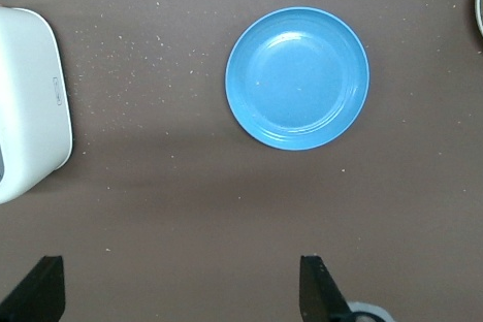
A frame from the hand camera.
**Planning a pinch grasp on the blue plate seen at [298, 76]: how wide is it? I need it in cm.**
Just about 19.7 cm.

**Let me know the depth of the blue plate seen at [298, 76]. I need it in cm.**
Roughly 56.7 cm from the viewpoint.

